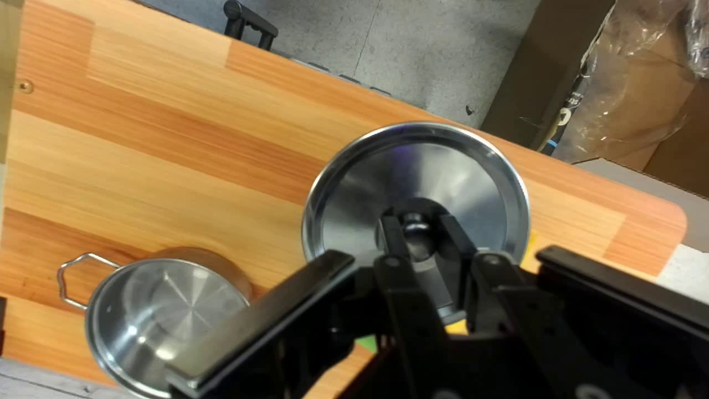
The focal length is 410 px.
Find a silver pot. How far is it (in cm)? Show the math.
Pixel: (170, 294)
Opposite edges: (93, 356), (186, 247)
Size in pixels = sqrt((186 - 93)**2 + (356 - 247)**2) = 143 px
Actual size ~ 8.3 cm
Depth = focal length * actual size / size in pixels = 410 * 8.3 / 143 = 23.8 cm
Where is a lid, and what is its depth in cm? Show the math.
Pixel: (429, 161)
Opposite edges: (311, 191), (526, 192)
Size in pixels = sqrt((526 - 311)**2 + (192 - 191)**2) = 215 px
Actual size ~ 9.3 cm
Depth = focal length * actual size / size in pixels = 410 * 9.3 / 215 = 17.7 cm
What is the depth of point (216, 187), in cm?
23.9
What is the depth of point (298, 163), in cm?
23.5
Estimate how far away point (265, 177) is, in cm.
23.8
